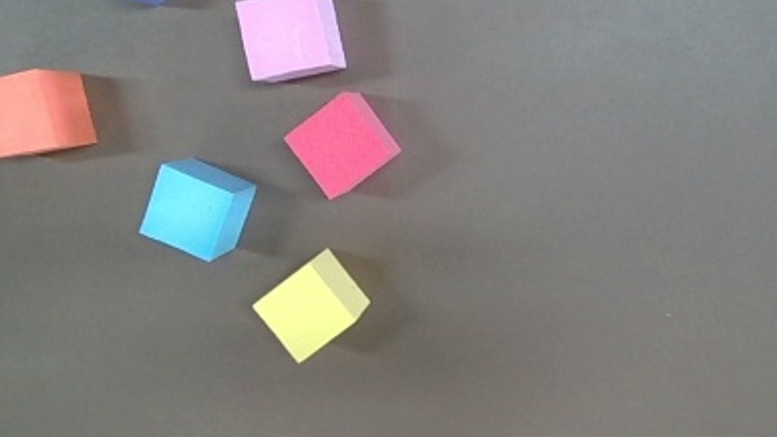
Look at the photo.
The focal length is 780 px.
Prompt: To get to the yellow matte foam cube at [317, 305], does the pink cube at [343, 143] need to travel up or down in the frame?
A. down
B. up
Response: A. down

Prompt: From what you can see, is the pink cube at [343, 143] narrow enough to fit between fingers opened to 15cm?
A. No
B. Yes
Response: B. Yes

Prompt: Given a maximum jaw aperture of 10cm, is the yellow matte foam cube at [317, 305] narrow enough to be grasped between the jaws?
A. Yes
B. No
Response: A. Yes

